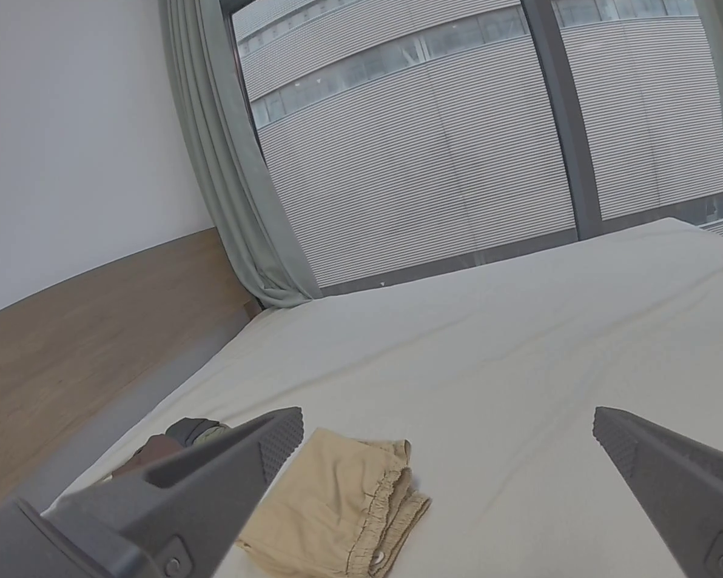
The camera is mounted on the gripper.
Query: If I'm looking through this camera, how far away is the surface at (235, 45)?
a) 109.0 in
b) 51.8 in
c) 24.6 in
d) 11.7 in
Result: b
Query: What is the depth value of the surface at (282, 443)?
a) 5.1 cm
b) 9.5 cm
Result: b
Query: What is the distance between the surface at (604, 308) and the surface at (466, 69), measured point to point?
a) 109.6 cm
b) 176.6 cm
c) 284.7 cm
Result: a
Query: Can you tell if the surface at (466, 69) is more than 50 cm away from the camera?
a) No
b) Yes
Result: b
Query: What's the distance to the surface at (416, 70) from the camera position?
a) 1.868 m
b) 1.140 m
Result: b
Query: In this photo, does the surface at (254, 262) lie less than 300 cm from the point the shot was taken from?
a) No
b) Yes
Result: b
